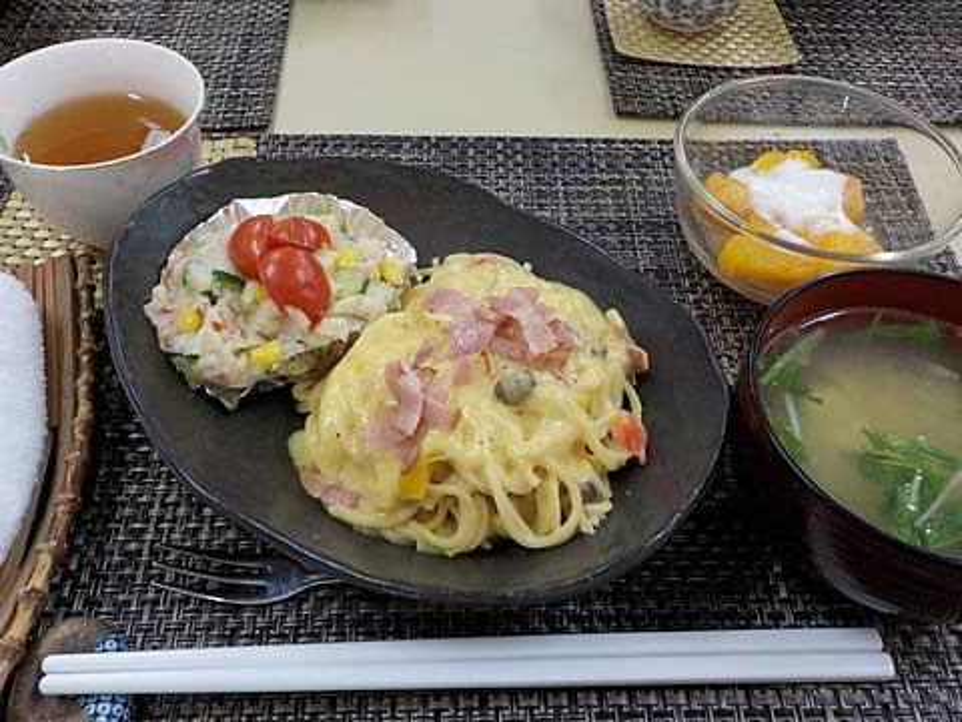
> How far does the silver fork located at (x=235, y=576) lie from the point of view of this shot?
41.6cm
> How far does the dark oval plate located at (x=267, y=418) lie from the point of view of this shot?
44.7cm
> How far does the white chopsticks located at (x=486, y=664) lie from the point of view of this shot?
39.1cm
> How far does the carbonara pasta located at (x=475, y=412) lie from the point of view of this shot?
42.0cm
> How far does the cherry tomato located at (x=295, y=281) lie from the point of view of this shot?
44.6cm
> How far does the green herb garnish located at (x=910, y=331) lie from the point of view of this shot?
44.6cm
